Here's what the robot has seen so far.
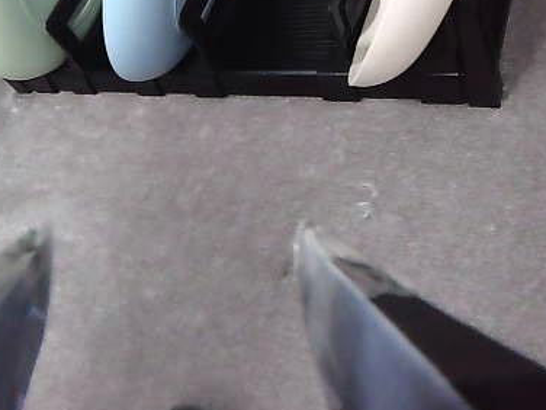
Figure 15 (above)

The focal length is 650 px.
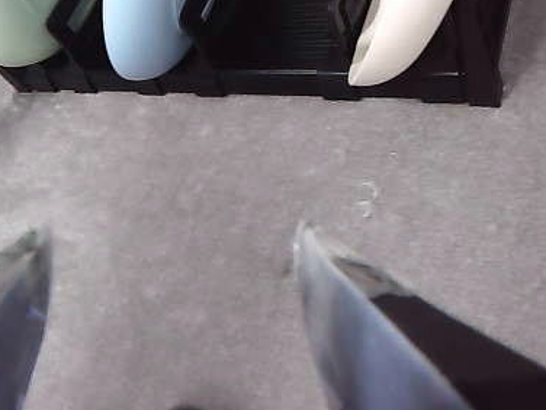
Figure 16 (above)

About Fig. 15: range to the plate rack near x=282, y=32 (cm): 46.3
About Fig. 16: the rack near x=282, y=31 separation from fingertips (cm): 35.0
